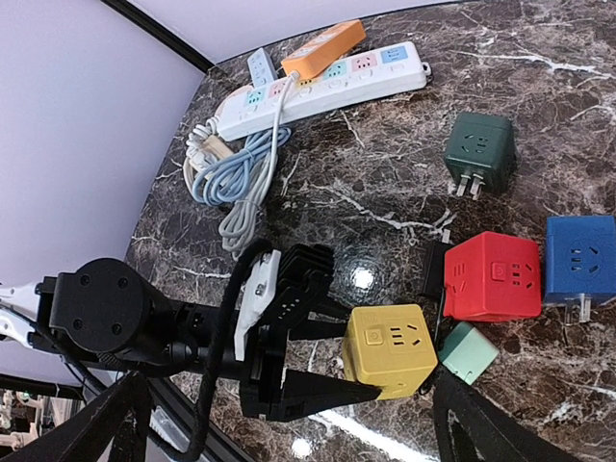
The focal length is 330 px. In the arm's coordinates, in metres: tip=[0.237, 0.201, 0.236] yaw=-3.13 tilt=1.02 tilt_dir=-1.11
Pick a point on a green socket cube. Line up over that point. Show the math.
Green socket cube: pixel (467, 353)
Spot straight below the gripper: (447, 372)
Error right in the picture ≈ 0.023 m
Error up in the picture ≈ 0.015 m
Picture right, in the arm's axes = (cos(yaw), sin(yaw)) = (cos(-3.13), sin(-3.13)) = (-1.000, -0.012)
Picture up, in the arm's axes = (-sin(yaw), cos(yaw)) = (0.012, -1.000)
Move = error right * picture right + error up * picture up = 0.023 * (-1.000, -0.012) + 0.015 * (0.012, -1.000) = (-0.023, -0.015) m
Target = tip + move = (0.237, 0.201) + (-0.023, -0.015) = (0.214, 0.186) m
Length of the move = sqrt((-0.023)^2 + (-0.015)^2) = 0.027 m
Lined up to begin with (within 0.02 m)? 0.027 >= 0.02, so no
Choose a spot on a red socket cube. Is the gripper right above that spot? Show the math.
Red socket cube: pixel (493, 274)
Spot straight below the gripper: (447, 372)
Error right in the picture ≈ 0.057 m
Error up in the picture ≈ 0.063 m
Picture right, in the arm's axes = (cos(yaw), sin(yaw)) = (cos(-3.13), sin(-3.13)) = (-1.000, -0.012)
Picture up, in the arm's axes = (-sin(yaw), cos(yaw)) = (0.012, -1.000)
Move = error right * picture right + error up * picture up = 0.057 * (-1.000, -0.012) + 0.063 * (0.012, -1.000) = (-0.056, -0.064) m
Target = tip + move = (0.237, 0.201) + (-0.056, -0.064) = (0.181, 0.137) m
Length of the move = sqrt((-0.056)^2 + (-0.064)^2) = 0.085 m
Lined up (within 0.02 m)? 0.085 >= 0.02, so no
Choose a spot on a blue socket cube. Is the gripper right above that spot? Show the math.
Blue socket cube: pixel (580, 245)
Spot straight below the gripper: (447, 372)
Error right in the picture ≈ 0.129 m
Error up in the picture ≈ 0.073 m
Picture right, in the arm's axes = (cos(yaw), sin(yaw)) = (cos(-3.13), sin(-3.13)) = (-1.000, -0.012)
Picture up, in the arm's axes = (-sin(yaw), cos(yaw)) = (0.012, -1.000)
Move = error right * picture right + error up * picture up = 0.129 * (-1.000, -0.012) + 0.073 * (0.012, -1.000) = (-0.128, -0.075) m
Target = tip + move = (0.237, 0.201) + (-0.128, -0.075) = (0.109, 0.126) m
Length of the move = sqrt((-0.128)^2 + (-0.075)^2) = 0.148 m
Lined up (within 0.02 m)? 0.148 >= 0.02, so no
